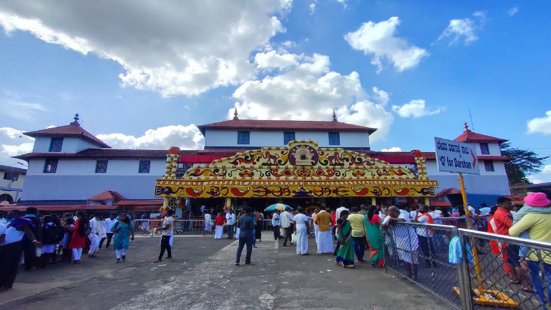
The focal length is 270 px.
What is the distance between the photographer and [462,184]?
5.07 meters

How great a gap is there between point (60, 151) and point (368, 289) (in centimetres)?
3047

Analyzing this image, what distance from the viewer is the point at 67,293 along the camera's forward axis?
17.1 ft

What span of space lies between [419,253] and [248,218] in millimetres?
4346

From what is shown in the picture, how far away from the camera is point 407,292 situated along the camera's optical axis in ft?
15.8

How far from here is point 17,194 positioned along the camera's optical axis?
36.7 m

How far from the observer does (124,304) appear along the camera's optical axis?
14.8 ft

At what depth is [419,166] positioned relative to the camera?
18.1 meters

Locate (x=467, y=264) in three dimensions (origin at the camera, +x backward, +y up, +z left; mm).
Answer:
(-3541, -1447, -2543)

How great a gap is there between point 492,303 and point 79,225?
33.6 ft

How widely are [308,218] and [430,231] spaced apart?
6.92 meters

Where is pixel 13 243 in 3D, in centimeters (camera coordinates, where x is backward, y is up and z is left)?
(-575, -190, 565)

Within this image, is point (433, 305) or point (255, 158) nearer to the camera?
point (433, 305)

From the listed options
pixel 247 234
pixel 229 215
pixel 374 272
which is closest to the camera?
pixel 374 272

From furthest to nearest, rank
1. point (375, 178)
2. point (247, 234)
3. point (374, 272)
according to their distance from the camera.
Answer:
point (375, 178) > point (247, 234) > point (374, 272)

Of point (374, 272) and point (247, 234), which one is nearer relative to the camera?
point (374, 272)

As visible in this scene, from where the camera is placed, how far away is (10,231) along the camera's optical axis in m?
5.76

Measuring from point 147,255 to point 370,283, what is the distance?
24.8 feet

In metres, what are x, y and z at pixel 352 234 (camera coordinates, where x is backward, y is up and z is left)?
(-7.20, -2.13, -2.07)

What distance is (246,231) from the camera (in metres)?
7.49

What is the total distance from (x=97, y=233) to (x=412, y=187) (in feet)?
55.7

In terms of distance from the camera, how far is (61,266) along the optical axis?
7824 millimetres

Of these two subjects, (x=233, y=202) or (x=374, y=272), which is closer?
(x=374, y=272)
